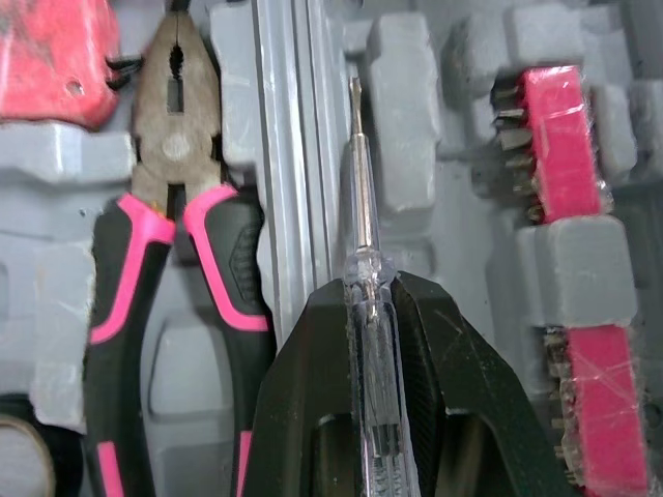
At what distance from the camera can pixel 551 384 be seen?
121 millimetres

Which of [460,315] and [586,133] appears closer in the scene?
[460,315]

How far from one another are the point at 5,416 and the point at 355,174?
4.85 inches

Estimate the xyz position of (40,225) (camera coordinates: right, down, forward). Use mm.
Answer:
(-94, -8, 128)

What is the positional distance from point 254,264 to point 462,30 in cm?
9.9

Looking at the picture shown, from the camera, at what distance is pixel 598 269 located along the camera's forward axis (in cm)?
11.6

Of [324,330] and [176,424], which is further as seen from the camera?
[176,424]

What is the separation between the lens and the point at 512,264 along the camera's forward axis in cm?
12.6

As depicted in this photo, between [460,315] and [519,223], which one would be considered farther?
[519,223]

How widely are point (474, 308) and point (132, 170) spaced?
114mm

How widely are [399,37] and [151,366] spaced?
124mm

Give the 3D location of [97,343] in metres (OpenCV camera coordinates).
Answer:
(-0.068, 0.026, 0.115)

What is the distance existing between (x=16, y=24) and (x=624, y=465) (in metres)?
0.222

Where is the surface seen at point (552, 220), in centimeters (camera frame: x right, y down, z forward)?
(6.4, -0.9, 12.0)

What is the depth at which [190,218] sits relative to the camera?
0.117 m

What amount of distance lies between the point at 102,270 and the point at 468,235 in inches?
4.35

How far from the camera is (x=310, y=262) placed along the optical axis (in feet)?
0.389

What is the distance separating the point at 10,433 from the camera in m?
0.118

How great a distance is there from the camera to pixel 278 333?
115 millimetres

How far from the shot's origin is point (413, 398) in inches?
2.89

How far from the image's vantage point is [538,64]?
12.2 centimetres
